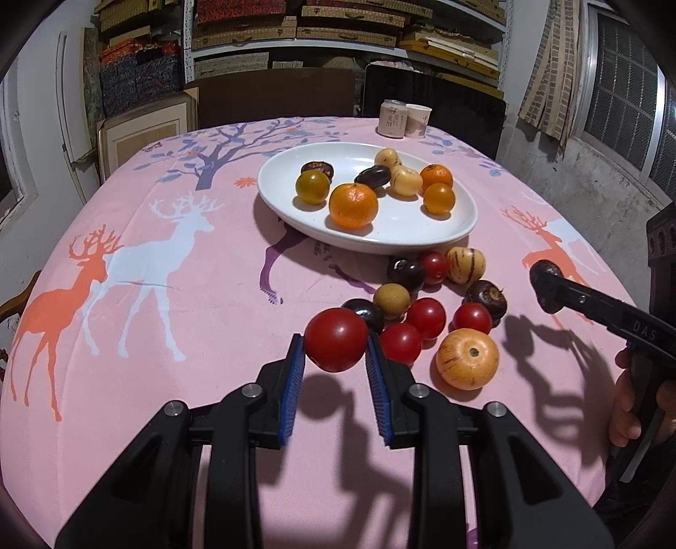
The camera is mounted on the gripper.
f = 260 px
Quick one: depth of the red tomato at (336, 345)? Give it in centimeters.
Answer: 10.8
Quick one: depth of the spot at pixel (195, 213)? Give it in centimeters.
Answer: 27.0
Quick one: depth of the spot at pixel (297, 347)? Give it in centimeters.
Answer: 10.9
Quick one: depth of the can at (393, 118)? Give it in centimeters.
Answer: 50.5
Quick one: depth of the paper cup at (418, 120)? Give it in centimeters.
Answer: 52.4
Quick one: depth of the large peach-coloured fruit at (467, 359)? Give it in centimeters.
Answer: 14.0
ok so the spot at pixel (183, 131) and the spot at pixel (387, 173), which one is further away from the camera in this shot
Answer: spot at pixel (183, 131)
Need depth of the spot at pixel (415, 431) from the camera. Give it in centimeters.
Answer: 6.4
